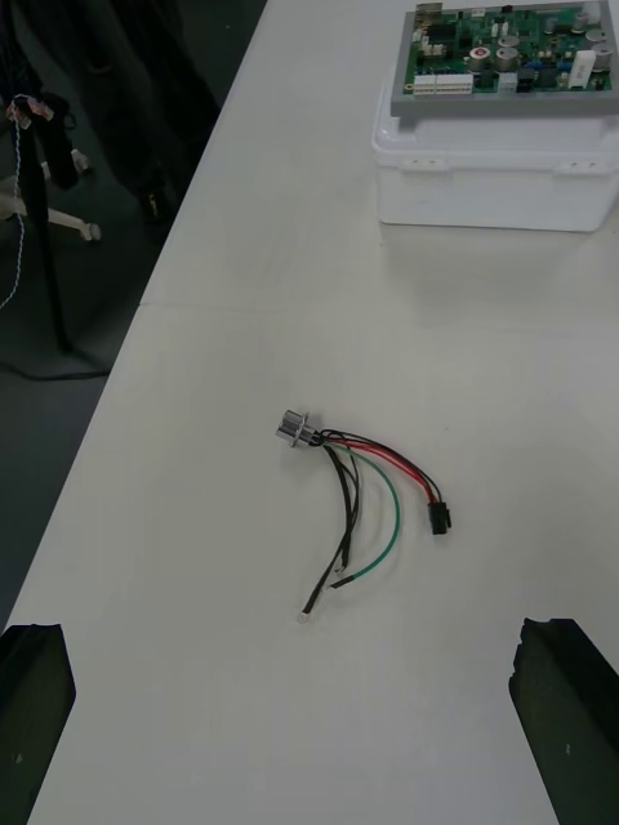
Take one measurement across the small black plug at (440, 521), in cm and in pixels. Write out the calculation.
Real size: about 2.7 cm
Opposite edges: (437, 501), (442, 534)
Size in pixels = sqrt((442 - 437)^2 + (534 - 501)^2) = 33 px
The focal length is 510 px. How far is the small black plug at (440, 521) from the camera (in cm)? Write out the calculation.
Distance = focal length * real size / size in pixels = 510 * 2.7 / 33 = 41.7 cm
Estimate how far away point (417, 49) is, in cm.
48.9
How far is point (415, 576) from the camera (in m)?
0.41
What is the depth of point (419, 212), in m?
0.56
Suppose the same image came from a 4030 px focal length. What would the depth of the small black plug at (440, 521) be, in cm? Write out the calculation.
Distance = focal length * real size / size in pixels = 4030 * 2.7 / 33 = 329.7 cm
